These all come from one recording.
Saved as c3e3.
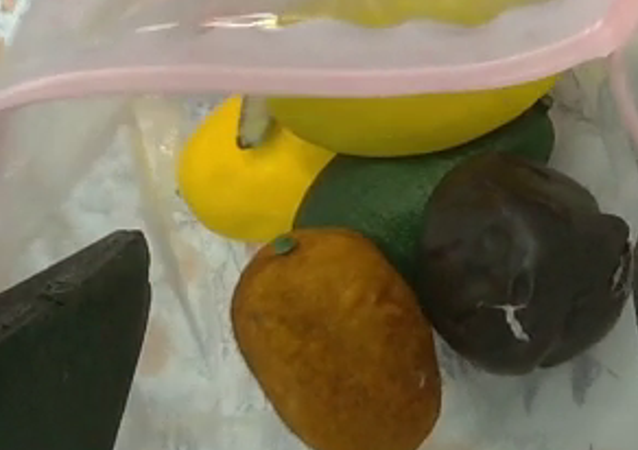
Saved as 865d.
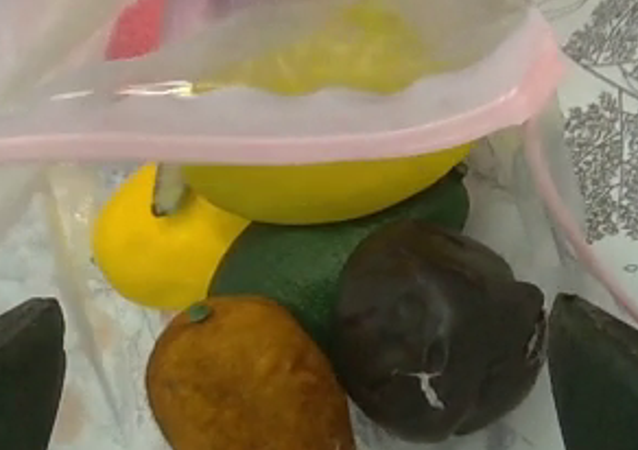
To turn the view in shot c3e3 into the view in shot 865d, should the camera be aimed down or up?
Up
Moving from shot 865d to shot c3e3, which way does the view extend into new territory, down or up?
Down
